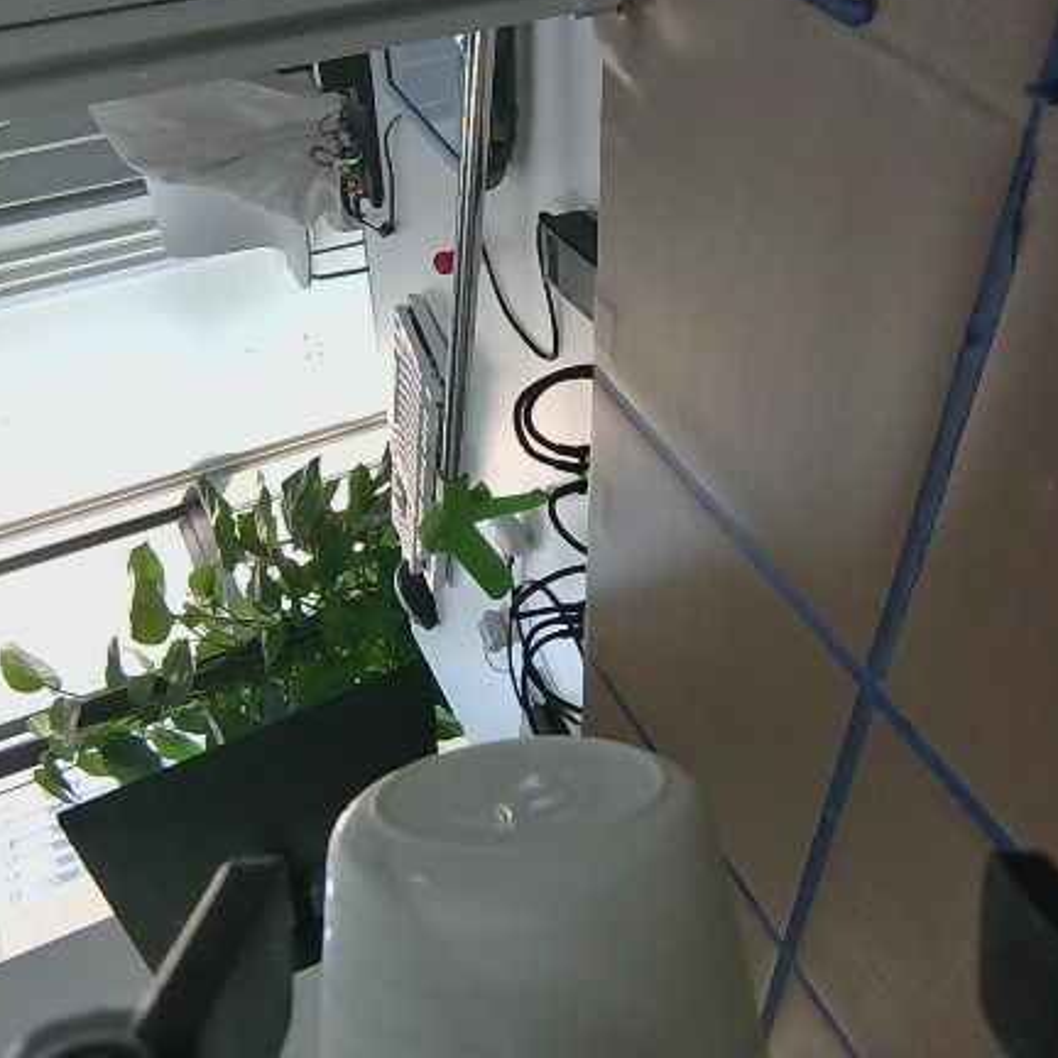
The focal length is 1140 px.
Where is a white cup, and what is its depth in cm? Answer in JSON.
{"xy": [530, 904], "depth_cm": 15.3}
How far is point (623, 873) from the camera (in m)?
0.16
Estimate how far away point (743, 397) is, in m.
0.49
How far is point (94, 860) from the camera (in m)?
0.94
